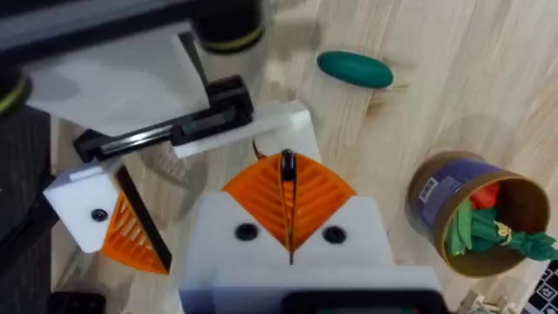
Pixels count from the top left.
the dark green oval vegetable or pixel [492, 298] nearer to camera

The dark green oval vegetable

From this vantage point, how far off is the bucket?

About 384 millimeters

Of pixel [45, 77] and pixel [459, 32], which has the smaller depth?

Pixel [45, 77]

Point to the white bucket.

This photo doesn't show any white bucket.

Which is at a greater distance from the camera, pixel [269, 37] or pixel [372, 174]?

Pixel [372, 174]

